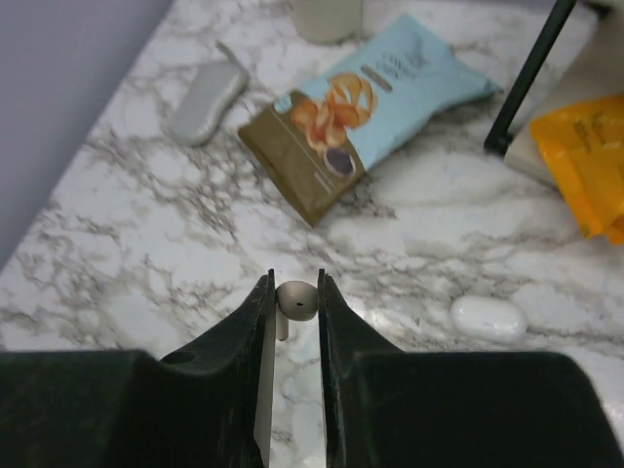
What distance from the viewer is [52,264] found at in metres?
0.572

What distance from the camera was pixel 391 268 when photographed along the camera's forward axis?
0.422m

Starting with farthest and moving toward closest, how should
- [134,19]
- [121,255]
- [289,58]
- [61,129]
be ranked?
[134,19] → [61,129] → [289,58] → [121,255]

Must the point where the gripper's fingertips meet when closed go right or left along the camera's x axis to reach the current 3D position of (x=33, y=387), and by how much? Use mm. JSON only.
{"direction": "left", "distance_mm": 18}

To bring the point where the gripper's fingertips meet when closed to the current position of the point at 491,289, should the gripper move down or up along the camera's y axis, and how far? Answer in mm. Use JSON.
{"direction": "down", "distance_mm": 34}

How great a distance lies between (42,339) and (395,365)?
0.637m

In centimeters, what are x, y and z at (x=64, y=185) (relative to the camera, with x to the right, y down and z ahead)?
(-41.3, -8.3, 62.7)

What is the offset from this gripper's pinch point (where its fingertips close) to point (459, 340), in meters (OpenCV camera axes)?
(0.150, 0.084, 0.228)

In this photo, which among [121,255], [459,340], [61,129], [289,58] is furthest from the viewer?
[61,129]

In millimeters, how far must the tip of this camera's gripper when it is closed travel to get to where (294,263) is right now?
309

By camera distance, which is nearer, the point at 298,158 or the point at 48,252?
the point at 298,158

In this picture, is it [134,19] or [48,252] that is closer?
[48,252]

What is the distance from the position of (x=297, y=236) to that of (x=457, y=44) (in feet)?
1.092

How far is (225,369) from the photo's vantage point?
70 mm

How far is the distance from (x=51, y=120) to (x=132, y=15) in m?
0.246

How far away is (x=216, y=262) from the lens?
19.26 inches

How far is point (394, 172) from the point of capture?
46.3cm

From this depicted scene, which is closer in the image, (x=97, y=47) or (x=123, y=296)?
(x=123, y=296)

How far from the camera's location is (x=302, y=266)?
45.4cm

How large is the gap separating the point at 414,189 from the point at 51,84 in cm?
59.8

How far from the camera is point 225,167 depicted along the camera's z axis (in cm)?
54.1

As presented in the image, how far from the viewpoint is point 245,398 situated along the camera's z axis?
89 millimetres

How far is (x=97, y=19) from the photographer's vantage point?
0.644m

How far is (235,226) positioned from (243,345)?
42.5 centimetres

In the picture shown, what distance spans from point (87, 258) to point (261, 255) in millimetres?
279

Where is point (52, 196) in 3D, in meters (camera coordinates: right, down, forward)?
(-0.435, -0.066, 0.628)

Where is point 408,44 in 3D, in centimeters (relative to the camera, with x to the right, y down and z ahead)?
(12.1, -24.8, 49.1)
